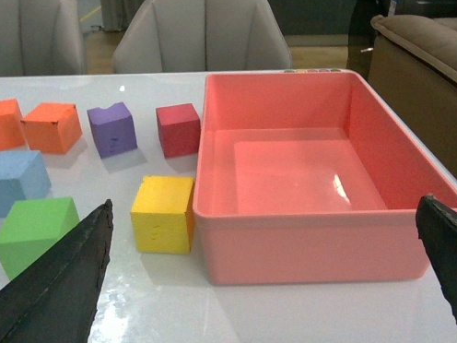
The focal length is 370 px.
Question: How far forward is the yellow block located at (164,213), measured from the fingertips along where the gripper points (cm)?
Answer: 20.8 cm

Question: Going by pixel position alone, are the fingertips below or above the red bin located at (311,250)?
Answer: Above

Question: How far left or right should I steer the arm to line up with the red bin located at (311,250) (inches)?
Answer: Right by 3.1 in

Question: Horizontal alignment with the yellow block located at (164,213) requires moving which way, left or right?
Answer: Left

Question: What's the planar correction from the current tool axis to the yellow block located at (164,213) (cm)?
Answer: Left by 6.6 cm, down by 19.9 cm

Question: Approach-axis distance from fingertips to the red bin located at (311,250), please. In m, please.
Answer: 0.164 m

